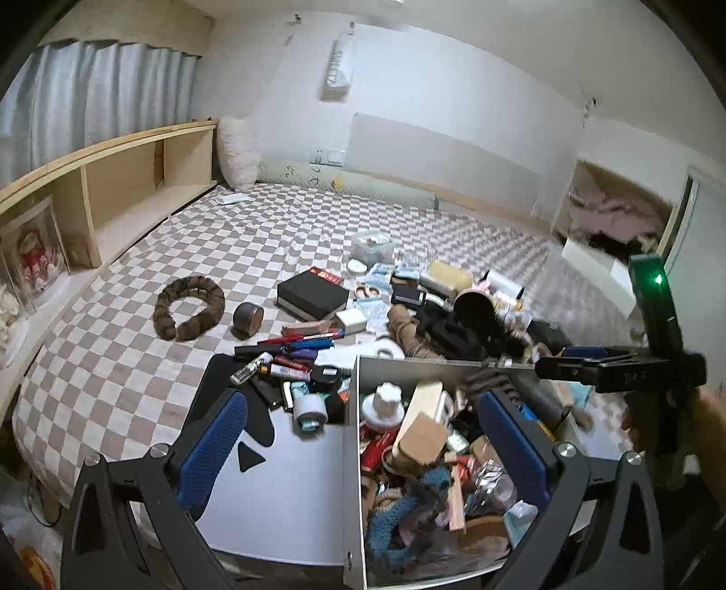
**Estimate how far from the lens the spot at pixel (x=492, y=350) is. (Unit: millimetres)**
519 millimetres.

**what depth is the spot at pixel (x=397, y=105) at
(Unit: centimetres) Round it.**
107 centimetres.

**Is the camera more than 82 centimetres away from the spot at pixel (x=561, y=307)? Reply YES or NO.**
NO.

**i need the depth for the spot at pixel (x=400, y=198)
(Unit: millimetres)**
1244 millimetres.

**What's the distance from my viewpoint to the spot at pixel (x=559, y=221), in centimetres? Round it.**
143 centimetres.

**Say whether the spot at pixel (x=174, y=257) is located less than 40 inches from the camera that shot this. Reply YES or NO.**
YES.

